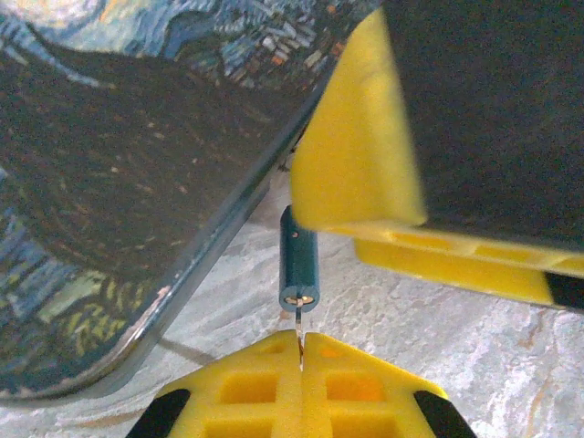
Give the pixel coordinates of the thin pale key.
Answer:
[298,321]

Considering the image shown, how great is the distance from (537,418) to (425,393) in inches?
5.56

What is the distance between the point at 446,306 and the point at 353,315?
0.168 feet

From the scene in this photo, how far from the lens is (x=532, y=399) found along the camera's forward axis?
6.38 inches

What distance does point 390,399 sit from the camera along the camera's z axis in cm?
6.1

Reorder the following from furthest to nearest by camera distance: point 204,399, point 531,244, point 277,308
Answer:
point 277,308 → point 204,399 → point 531,244

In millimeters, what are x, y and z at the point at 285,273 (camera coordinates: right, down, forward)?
(-3, 14, 95)

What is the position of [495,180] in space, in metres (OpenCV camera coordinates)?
(0.023, -0.005, 0.041)

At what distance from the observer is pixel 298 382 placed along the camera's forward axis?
6.6cm

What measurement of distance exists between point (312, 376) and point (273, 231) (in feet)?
0.297

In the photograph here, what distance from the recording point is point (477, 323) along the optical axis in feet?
0.560

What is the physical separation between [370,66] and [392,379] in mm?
55

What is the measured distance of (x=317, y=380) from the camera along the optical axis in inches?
2.64

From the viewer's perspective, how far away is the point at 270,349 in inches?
3.16

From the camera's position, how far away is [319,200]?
6.5 cm

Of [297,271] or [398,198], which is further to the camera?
[297,271]

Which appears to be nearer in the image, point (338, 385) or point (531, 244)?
point (531, 244)

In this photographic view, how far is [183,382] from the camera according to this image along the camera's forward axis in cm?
6.6
